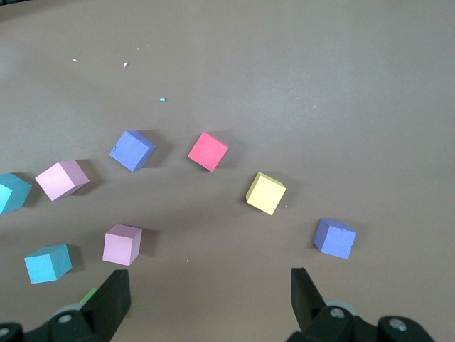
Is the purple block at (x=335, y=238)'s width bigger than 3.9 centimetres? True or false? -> True
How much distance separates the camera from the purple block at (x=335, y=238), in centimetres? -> About 56.2 centimetres
